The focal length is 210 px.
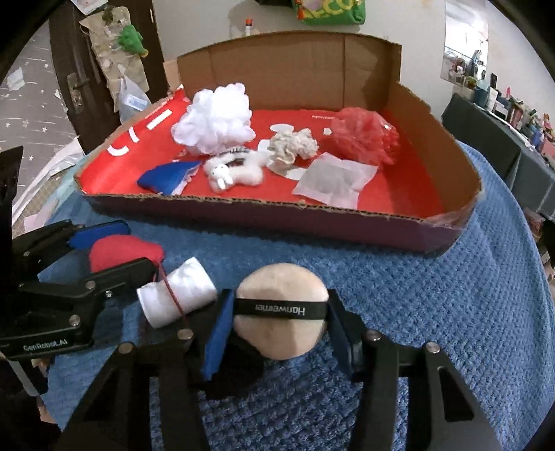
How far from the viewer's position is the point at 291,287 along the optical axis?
0.11 m

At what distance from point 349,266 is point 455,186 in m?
0.09

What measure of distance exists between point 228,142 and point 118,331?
198 millimetres

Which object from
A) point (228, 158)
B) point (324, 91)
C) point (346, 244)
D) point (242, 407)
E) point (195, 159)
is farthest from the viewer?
point (324, 91)

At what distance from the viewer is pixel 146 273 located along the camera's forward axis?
122mm

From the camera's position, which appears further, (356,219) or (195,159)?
(195,159)

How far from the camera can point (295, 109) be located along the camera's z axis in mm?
296

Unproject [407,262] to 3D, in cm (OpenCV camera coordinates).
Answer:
(8.9, 1.5, 12.6)

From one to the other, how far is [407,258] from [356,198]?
6.1cm

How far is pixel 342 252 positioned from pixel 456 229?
77 millimetres

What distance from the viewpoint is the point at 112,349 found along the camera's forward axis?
4.05 inches

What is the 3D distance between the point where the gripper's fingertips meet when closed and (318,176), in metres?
0.10

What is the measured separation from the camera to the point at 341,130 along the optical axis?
176 millimetres

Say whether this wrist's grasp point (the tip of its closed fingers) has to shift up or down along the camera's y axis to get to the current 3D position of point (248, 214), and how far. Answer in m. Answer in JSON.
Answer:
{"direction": "up", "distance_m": 0.052}

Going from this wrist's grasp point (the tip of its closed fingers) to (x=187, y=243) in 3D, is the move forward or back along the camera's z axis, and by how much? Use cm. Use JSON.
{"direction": "forward", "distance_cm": 2.4}

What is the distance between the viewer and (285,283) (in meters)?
0.11

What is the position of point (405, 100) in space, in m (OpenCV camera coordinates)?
(0.145, -0.160, 0.170)

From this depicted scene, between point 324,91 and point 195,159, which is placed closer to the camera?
point 195,159

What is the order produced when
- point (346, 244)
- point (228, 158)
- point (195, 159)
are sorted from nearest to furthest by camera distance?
point (346, 244)
point (228, 158)
point (195, 159)

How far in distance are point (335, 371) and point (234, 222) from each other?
0.373ft

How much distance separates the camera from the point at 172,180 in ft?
0.59

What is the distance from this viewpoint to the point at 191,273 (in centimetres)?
11.9

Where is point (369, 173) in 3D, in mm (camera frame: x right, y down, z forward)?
(77, -56, 160)

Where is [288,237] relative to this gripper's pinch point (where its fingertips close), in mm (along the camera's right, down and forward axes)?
(6, -38, 18)

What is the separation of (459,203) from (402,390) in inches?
4.42

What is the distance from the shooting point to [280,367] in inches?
3.85

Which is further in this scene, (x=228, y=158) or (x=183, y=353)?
(x=228, y=158)
